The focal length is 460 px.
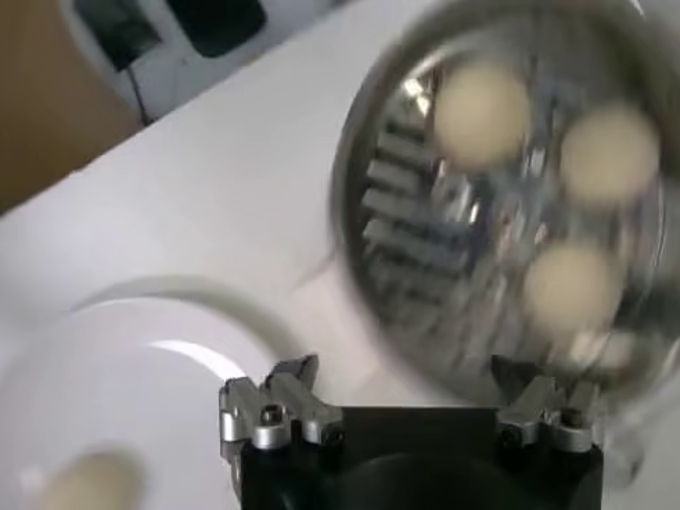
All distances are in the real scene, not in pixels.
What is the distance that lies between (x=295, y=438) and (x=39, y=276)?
0.431 m

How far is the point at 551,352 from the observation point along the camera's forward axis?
0.328 metres

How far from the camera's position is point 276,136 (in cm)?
49.2

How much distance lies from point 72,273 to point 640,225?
51.7 cm

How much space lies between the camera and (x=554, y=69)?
351 millimetres

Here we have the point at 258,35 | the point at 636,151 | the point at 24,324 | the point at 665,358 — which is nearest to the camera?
the point at 665,358

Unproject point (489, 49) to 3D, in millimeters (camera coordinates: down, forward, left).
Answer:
(-158, 344, -115)

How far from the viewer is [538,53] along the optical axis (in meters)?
0.347

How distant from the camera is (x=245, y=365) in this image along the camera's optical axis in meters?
0.469

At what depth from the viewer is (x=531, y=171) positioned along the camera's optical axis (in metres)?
0.356

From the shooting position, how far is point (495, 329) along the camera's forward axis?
1.157 ft

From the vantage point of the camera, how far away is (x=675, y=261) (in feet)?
1.020

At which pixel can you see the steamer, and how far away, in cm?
(380, 250), 34.9 cm

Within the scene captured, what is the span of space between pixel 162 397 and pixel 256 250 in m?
0.173

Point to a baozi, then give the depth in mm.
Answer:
(484, 115), 339 mm

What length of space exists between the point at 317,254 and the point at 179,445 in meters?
0.237

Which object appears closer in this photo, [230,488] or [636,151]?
[636,151]

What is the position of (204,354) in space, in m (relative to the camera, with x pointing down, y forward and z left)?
(0.099, 0.473, 0.135)
